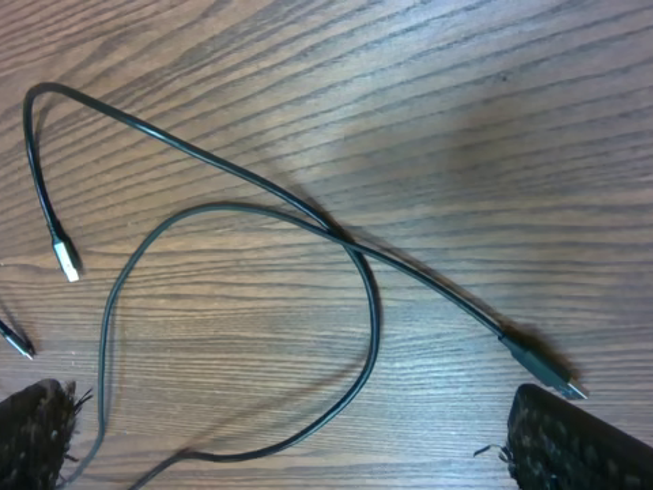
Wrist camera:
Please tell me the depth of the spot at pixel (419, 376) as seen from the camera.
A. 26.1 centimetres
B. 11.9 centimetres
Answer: A.
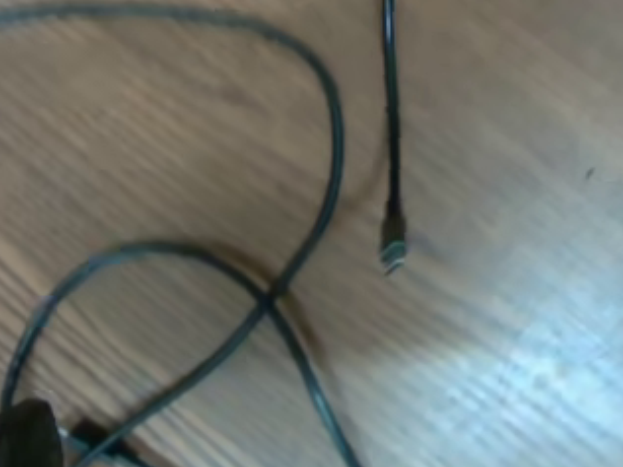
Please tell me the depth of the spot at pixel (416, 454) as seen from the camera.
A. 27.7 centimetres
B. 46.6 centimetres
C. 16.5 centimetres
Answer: A.
